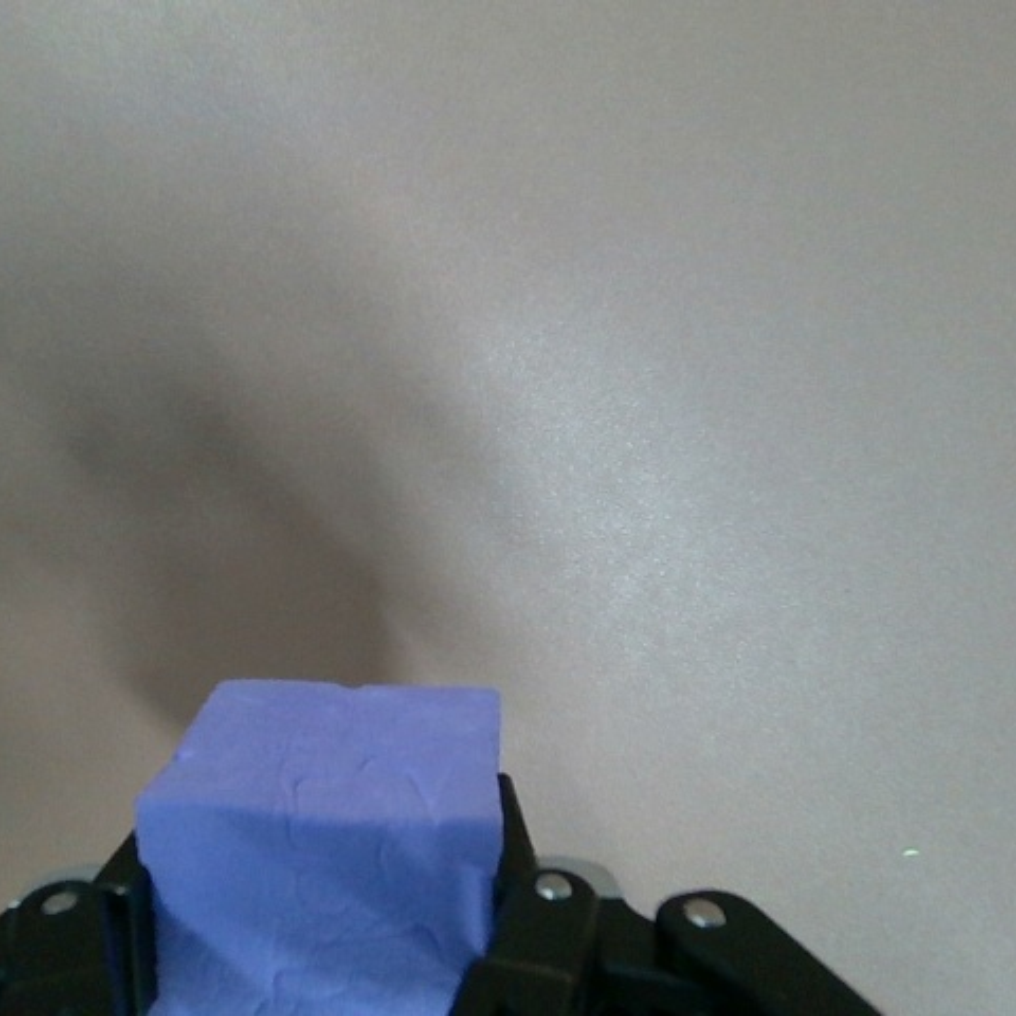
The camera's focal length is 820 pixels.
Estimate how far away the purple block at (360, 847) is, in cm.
12.8
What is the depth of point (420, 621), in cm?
23.8
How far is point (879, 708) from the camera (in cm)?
23.2
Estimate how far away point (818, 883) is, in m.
0.239
